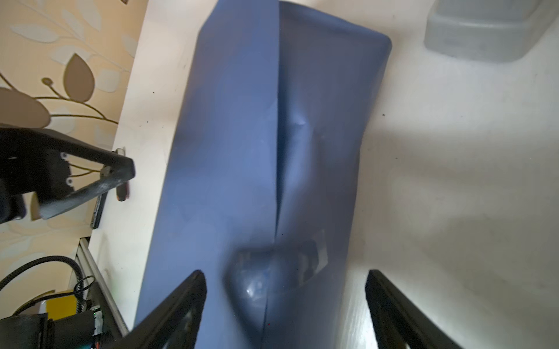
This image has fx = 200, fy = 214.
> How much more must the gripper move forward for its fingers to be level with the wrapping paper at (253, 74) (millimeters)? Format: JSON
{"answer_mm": 48}
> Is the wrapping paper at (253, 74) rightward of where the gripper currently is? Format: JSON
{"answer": false}
